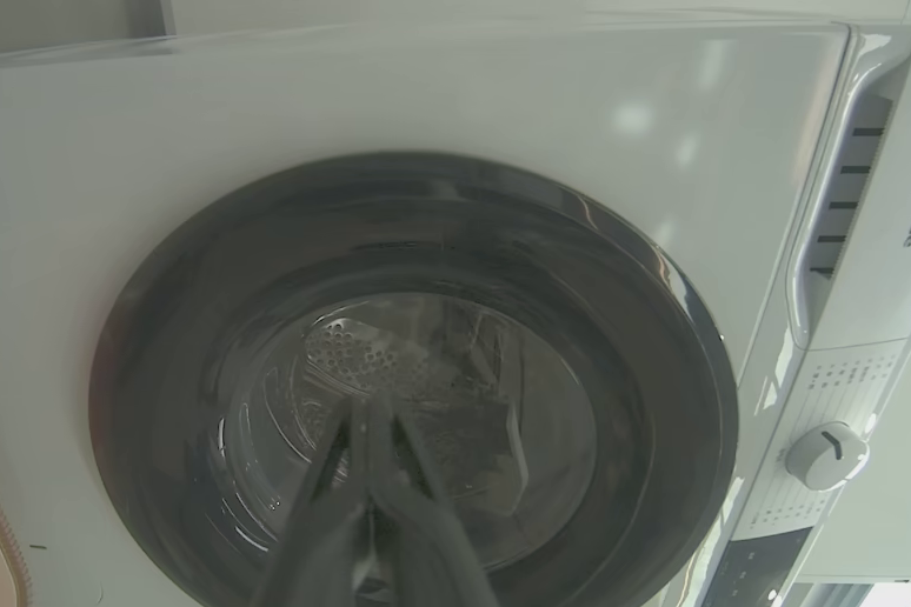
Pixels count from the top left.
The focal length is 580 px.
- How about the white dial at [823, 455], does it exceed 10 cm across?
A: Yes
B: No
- B
